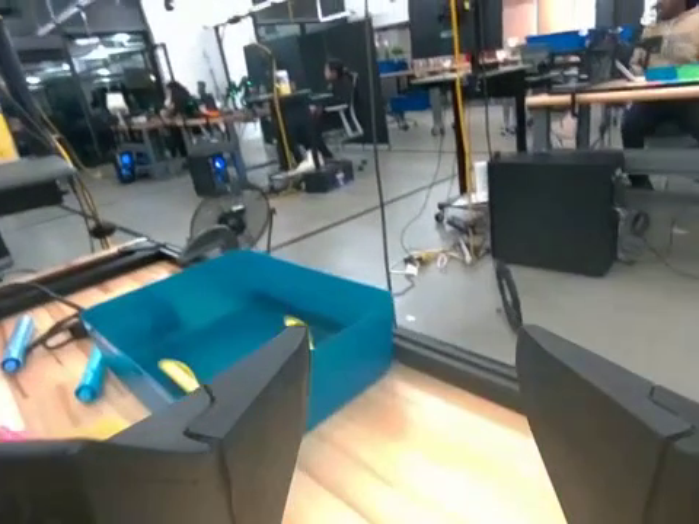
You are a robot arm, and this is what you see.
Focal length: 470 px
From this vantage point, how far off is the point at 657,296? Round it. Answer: 205 centimeters
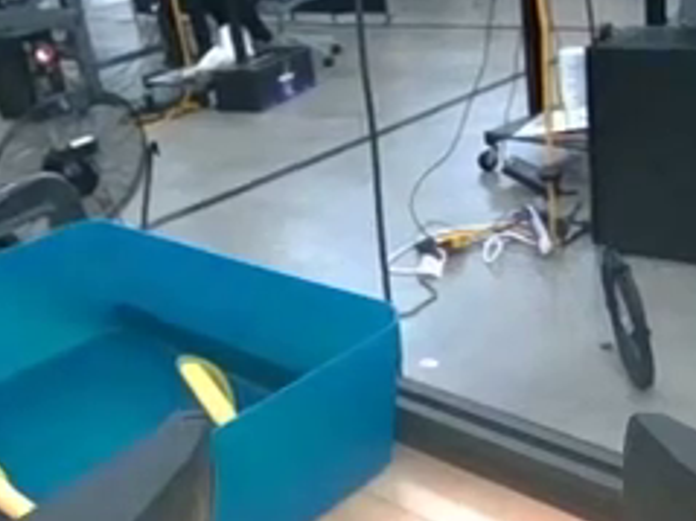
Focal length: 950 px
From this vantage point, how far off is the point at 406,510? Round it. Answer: 37 centimeters
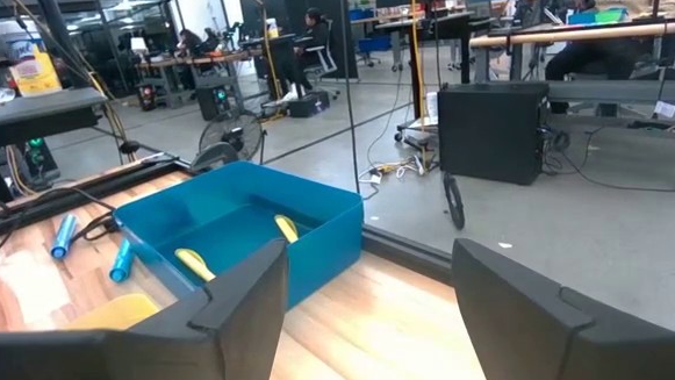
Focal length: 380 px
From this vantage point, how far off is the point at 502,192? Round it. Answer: 231 centimeters
